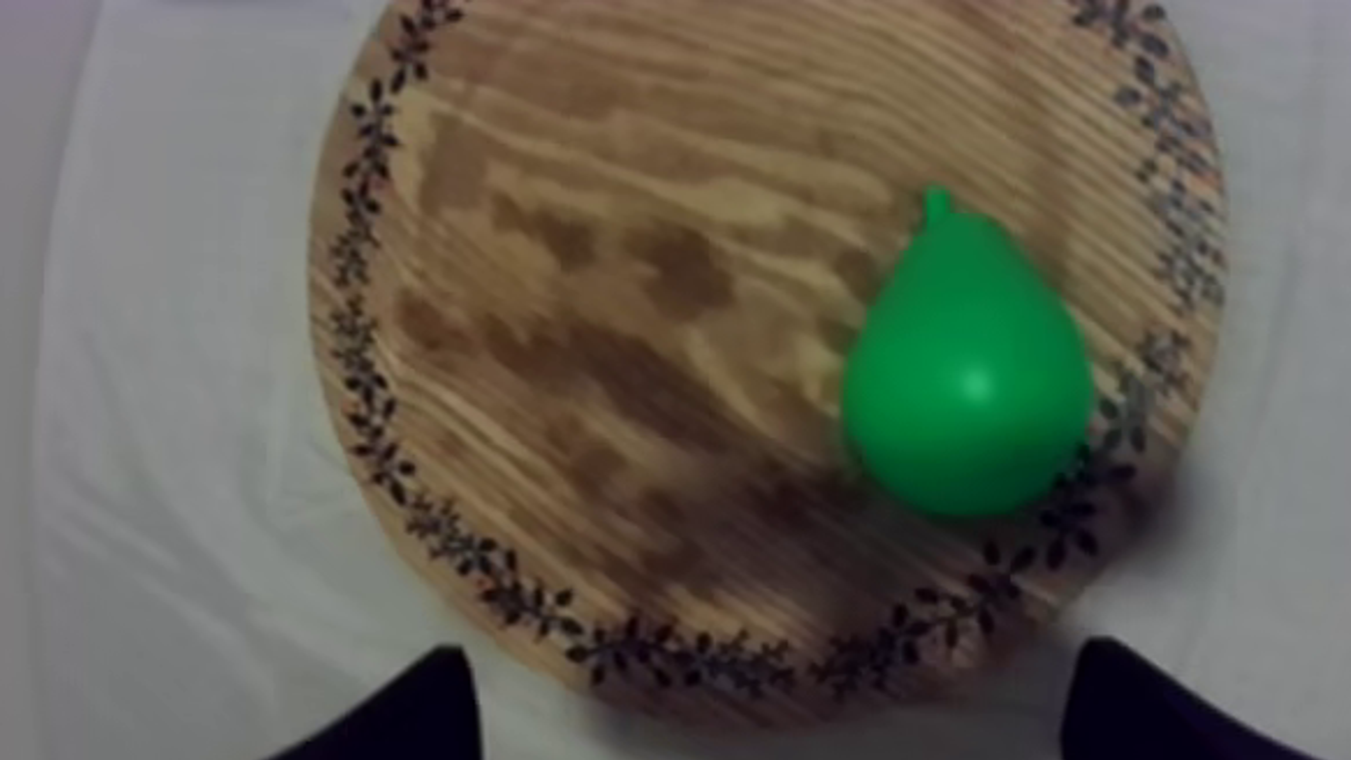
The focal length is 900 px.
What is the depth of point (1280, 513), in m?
0.258
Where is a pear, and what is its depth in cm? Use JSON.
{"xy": [967, 383], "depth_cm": 22.6}
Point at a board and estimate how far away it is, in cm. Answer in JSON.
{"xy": [605, 348], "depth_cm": 30.7}
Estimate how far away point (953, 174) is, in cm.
26.8
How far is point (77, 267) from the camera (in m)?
0.384
